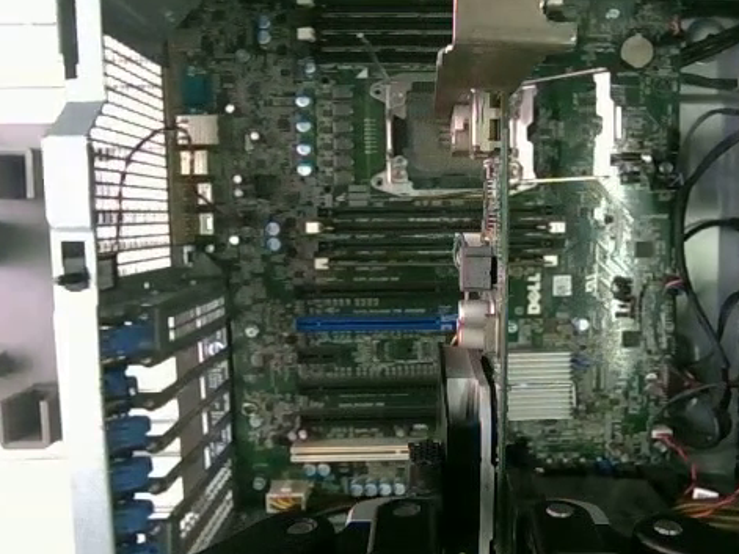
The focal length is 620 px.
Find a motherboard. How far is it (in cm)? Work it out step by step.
Position in the image: (339, 204)
Edge pixels: (200, 252), (668, 234)
Apparent size = √((668 − 200)² + (252 − 234)²) = 468 px
Actual size ≈ 29.3 cm
Depth = focal length × actual size ÷ apparent size = 620 × 29.3 ÷ 468 = 38.8 cm
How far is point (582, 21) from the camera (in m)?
0.381
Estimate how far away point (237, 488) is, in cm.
39.8
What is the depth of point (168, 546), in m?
0.290
